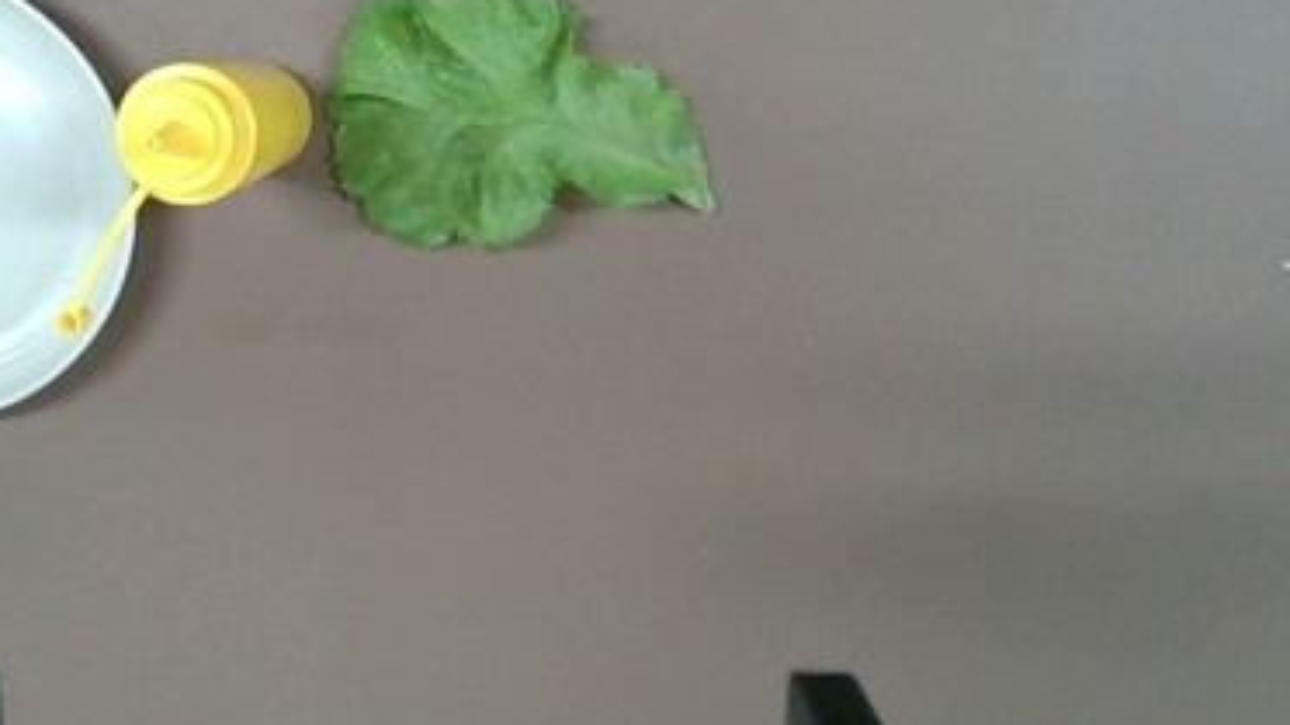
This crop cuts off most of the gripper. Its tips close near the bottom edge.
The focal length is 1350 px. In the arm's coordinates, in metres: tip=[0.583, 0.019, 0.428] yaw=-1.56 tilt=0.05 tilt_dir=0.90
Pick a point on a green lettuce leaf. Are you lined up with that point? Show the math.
Green lettuce leaf: at (473, 105)
Going straight down, the gripper lands at: (499, 268)
Offset right in the image ≈ -0.009 m
Offset up in the image ≈ 0.071 m
Image right, in the arm's axes = (cos(yaw), sin(yaw)) = (cos(-1.56), sin(-1.56)) = (0.011, -1.000)
Image up, in the arm's axes = (-sin(yaw), cos(yaw)) = (1.000, 0.011)
Move = offset right × image right + offset up × image up = -0.009 × (0.011, -1.000) + 0.071 × (1.000, 0.011) = (0.071, 0.010) m
Goal = tip + move = (0.583, 0.019) + (0.071, 0.010) = (0.654, 0.029) m
Distance to move = √(0.071² + 0.010²) = 0.072 m
Lined up (within 0.02 m)? 0.072 ≥ 0.02, so no
